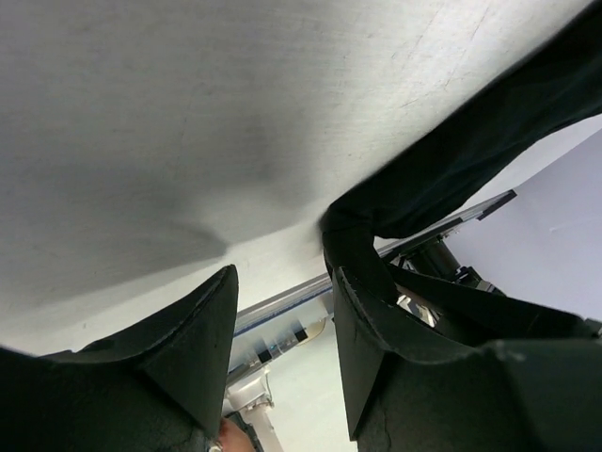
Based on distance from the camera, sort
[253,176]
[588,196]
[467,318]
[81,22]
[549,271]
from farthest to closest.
[549,271]
[588,196]
[467,318]
[253,176]
[81,22]

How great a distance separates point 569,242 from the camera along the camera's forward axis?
695 mm

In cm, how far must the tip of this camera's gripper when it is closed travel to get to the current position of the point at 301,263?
10.3

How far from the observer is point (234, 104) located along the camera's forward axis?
3.07 inches

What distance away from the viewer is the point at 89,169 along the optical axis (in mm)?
72

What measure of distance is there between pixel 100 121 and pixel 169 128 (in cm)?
1.4

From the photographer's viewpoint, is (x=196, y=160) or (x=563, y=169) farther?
(x=563, y=169)

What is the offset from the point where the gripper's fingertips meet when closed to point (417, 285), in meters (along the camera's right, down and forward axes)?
(0.070, 0.014, 0.055)

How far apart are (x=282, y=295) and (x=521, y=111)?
0.817 ft

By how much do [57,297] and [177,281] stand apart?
49 millimetres

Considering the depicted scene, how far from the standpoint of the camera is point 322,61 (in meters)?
0.081

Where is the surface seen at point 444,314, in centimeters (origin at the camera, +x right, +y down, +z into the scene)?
(7.7, 4.5, 19.6)

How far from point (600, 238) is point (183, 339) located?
31.90 inches

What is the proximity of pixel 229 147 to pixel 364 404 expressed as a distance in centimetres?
6.7

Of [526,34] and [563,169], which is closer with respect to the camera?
[526,34]

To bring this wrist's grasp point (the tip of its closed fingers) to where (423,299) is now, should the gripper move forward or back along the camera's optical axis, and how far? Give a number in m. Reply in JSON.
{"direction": "forward", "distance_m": 0.052}

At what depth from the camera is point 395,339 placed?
0.254 ft

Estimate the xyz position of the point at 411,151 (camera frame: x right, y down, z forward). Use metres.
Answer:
(0.050, -0.035, 0.165)

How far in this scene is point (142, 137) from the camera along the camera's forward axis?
7.2cm

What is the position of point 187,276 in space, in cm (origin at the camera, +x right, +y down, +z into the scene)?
(-4.7, 1.9, 15.6)

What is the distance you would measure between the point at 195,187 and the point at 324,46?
4.8 centimetres

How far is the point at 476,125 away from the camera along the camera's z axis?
155 millimetres

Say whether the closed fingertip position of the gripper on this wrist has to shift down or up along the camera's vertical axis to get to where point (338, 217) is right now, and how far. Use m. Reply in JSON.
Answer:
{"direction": "up", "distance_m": 0.023}

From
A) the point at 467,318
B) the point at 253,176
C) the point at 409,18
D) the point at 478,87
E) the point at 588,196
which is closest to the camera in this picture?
the point at 409,18

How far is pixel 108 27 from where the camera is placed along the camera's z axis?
0.050 meters

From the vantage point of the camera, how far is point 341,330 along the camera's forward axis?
117 mm

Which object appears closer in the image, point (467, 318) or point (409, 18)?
point (409, 18)
